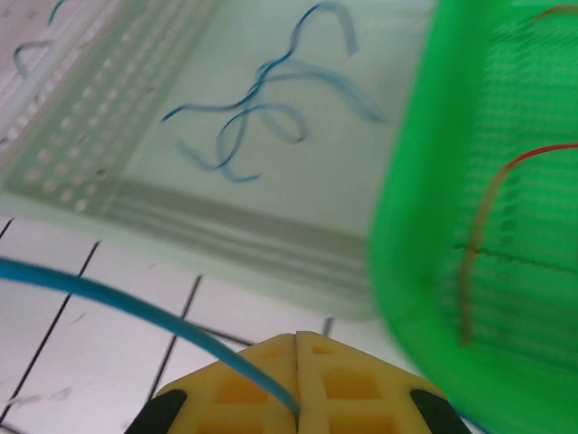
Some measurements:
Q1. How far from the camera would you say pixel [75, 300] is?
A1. ~10.8 inches

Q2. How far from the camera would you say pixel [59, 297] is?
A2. ~10.9 inches

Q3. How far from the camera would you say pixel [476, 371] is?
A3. ~4.9 inches

